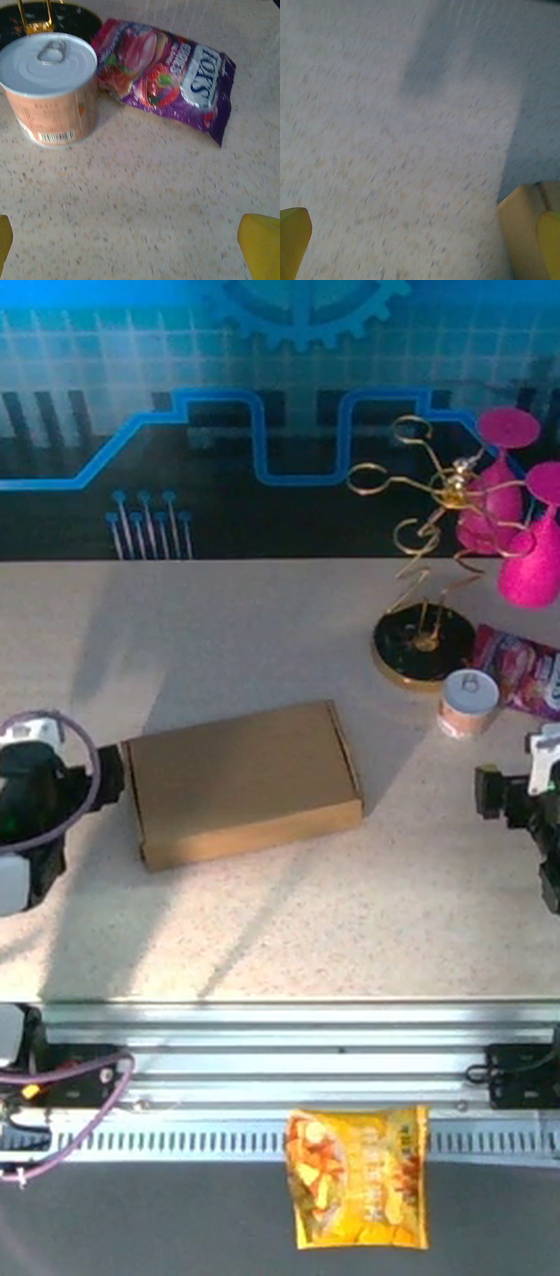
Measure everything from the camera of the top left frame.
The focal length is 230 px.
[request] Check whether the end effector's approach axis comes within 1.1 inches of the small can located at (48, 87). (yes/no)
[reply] no
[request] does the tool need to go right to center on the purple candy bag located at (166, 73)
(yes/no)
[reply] yes
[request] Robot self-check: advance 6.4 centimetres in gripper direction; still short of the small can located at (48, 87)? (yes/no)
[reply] yes
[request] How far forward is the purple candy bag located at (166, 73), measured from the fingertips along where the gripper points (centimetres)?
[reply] 15.3
